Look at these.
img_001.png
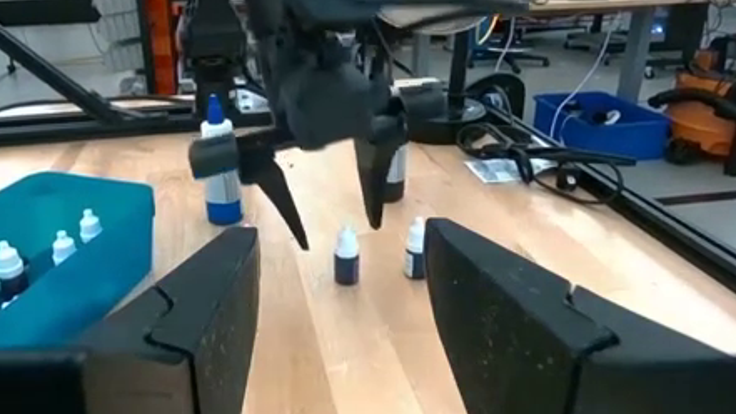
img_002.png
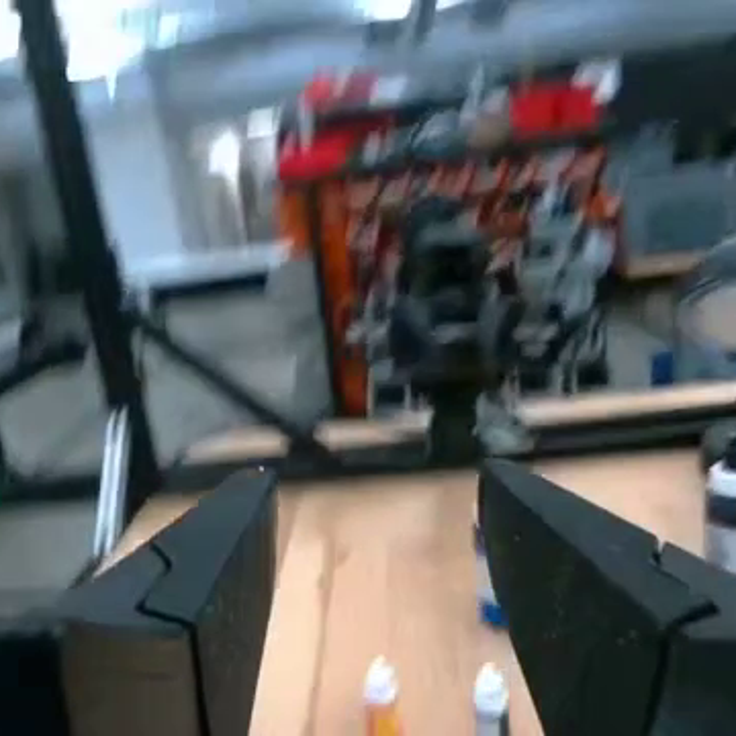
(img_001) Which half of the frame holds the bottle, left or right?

Left.

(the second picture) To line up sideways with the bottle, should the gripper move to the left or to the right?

Right.

